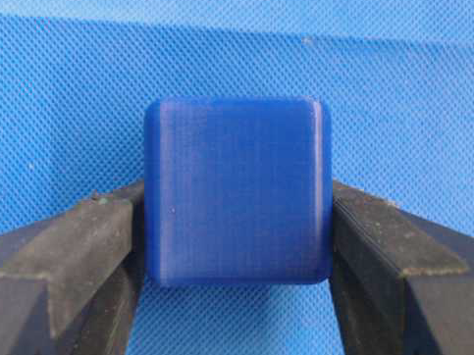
the blue block - width (centimetres)	4.1
the blue block observed depth (centimetres)	13.5
